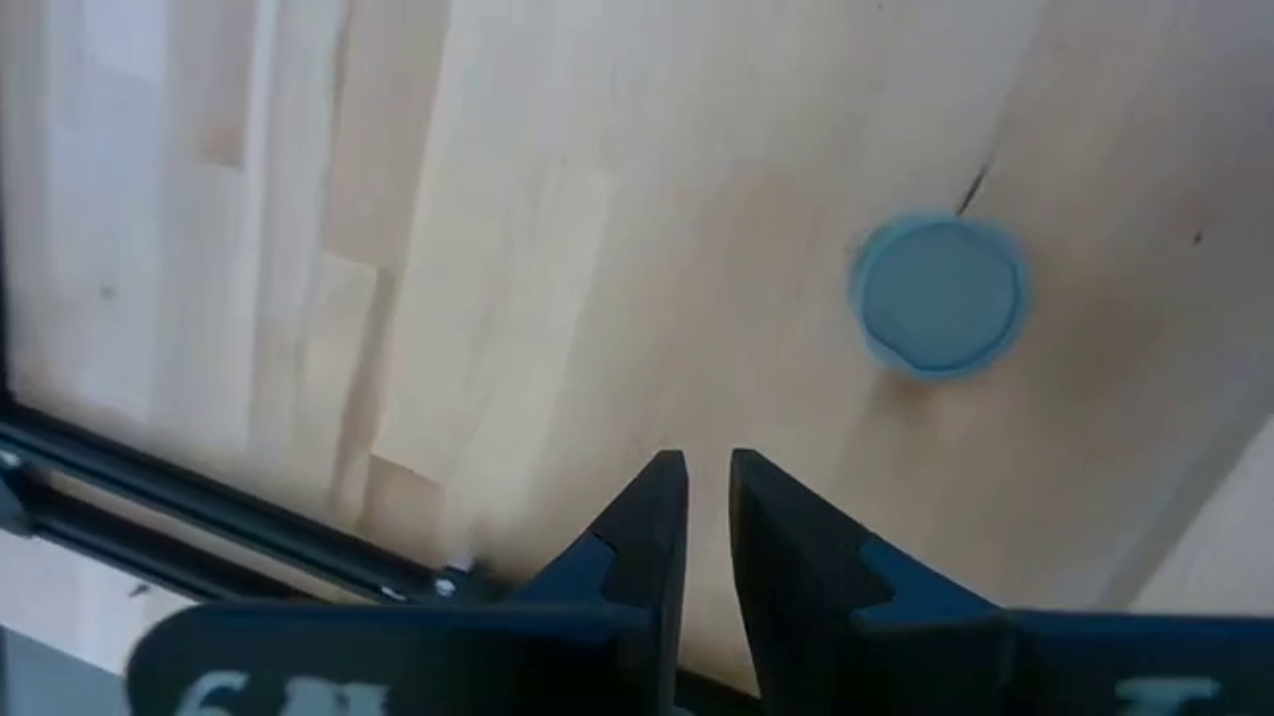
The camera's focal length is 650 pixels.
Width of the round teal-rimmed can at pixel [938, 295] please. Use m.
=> 0.066m.
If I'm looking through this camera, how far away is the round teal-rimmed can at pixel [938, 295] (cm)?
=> 25.6cm.
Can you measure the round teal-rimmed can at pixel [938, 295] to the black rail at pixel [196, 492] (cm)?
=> 42.0cm.
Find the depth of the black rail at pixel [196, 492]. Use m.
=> 0.384m.
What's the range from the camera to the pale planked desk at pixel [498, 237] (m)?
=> 0.313m.
